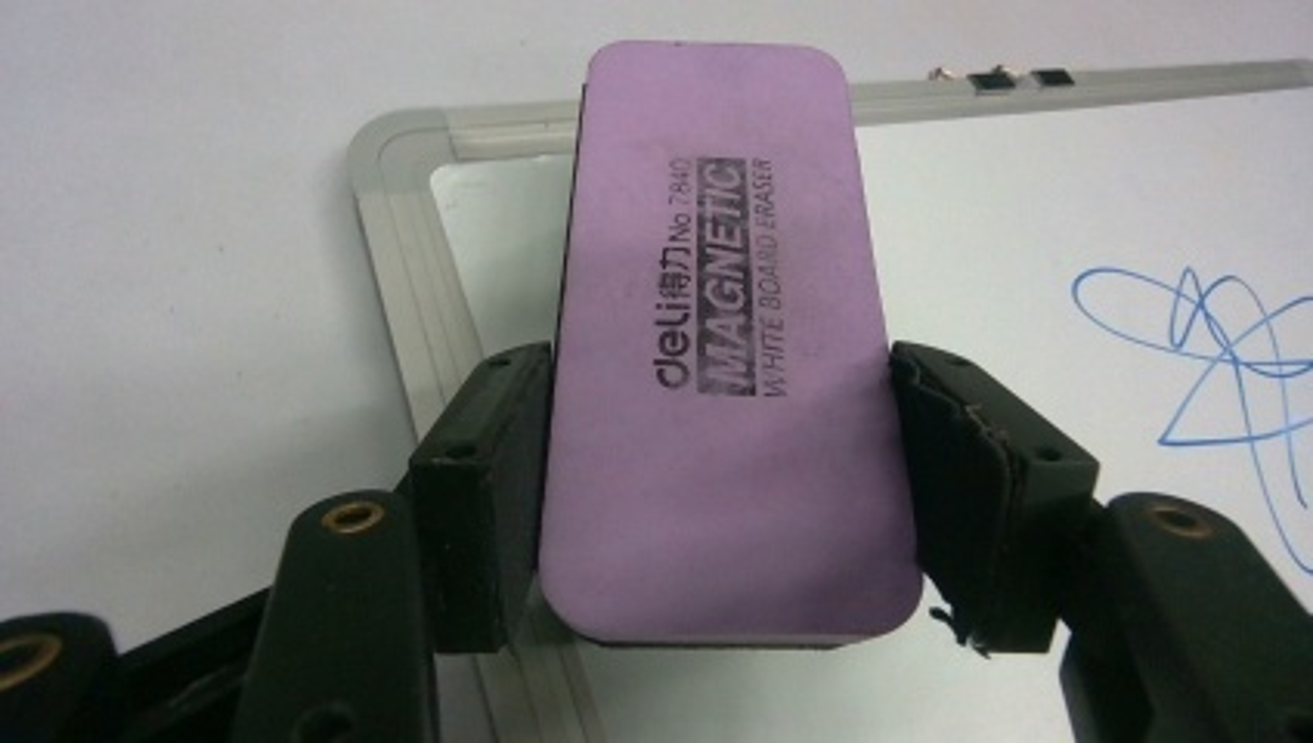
In this photo, the way the purple rectangular magnetic whiteboard eraser must go, left or right, to reach the blue scribble is right.
The way the purple rectangular magnetic whiteboard eraser must go, vertically in the frame, to land at the blue scribble is up.
Pushing the blue scribble to the purple rectangular magnetic whiteboard eraser moves it, in depth from the camera, closer
